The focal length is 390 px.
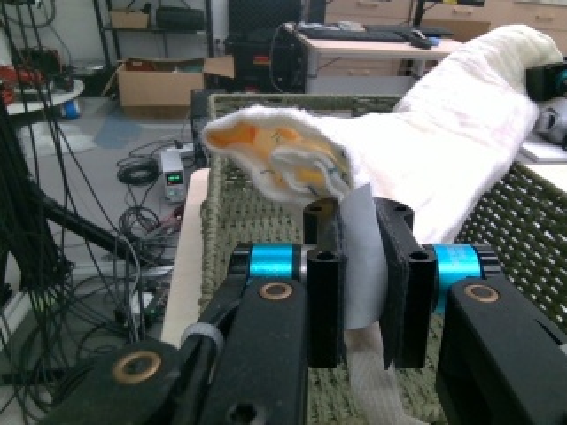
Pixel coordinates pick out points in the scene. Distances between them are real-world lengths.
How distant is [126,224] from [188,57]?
74.40 inches

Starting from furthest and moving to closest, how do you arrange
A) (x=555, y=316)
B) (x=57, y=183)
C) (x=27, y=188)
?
(x=57, y=183), (x=27, y=188), (x=555, y=316)

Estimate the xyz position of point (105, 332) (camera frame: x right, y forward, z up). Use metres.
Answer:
(-0.526, 1.190, -0.356)

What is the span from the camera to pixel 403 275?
76 mm

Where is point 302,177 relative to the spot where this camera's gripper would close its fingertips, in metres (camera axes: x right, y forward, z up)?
(-0.013, 0.024, 0.020)

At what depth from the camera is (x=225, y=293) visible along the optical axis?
79 mm

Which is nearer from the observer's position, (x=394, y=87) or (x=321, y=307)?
(x=321, y=307)

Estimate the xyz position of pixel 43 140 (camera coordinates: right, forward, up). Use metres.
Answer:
(-1.290, 2.190, 0.389)

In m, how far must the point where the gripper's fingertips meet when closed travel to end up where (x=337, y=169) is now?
0.024

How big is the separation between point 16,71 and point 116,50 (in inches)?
30.87

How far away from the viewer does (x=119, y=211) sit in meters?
1.673

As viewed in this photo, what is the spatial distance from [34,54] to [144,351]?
3.209 metres

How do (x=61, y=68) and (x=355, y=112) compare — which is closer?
(x=355, y=112)

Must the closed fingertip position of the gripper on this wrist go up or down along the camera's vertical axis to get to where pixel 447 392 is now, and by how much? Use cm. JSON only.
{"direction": "down", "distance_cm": 2.7}

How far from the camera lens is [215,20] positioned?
2.876 m

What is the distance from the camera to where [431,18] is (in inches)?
95.65

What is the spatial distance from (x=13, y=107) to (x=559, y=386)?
9.146 feet

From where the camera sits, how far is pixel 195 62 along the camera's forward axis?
270.8 cm

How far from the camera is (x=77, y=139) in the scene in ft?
7.499

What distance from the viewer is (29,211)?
1120mm

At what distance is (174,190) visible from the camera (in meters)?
1.669

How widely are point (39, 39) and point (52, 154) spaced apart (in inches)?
42.82

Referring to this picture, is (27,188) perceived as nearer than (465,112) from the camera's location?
No

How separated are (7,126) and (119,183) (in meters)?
0.846

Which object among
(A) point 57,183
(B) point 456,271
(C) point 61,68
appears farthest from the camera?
(C) point 61,68

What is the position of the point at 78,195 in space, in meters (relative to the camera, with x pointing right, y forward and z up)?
(-0.898, 1.779, 0.075)

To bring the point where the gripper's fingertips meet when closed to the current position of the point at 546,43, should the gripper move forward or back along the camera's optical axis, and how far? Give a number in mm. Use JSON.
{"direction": "forward", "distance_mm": 143}
